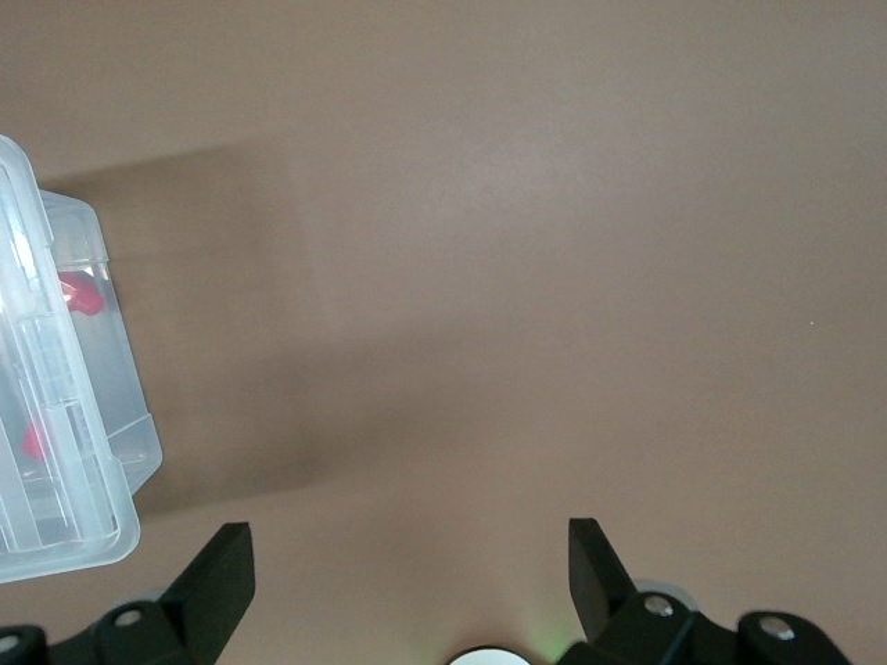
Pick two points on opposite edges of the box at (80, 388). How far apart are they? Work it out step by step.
Real size ≈ 38.5 cm
Endpoints: (80, 201), (80, 567)
Size in the image = 567 - 201 = 366 px
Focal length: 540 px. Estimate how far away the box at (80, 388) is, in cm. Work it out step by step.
Depth = focal length · real size / size in the image = 540 · 38.5 / 366 = 56.8 cm
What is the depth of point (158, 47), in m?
0.588
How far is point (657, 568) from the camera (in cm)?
68.8
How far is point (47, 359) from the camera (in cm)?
50.4
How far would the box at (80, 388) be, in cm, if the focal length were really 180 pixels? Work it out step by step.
Depth = focal length · real size / size in the image = 180 · 38.5 / 366 = 18.9 cm
